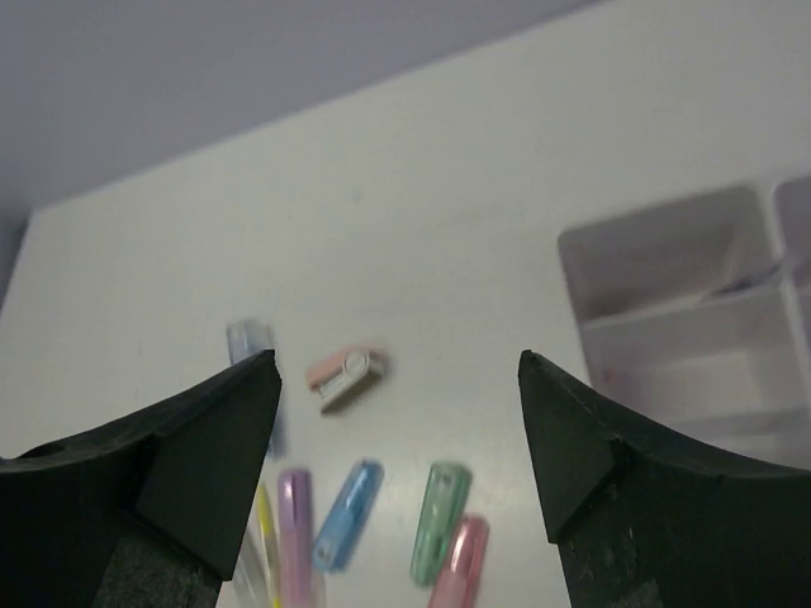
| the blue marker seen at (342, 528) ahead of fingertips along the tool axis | 1.1 inches |
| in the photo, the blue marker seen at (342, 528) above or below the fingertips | below |
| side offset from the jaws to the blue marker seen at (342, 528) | left: 2.0 inches |
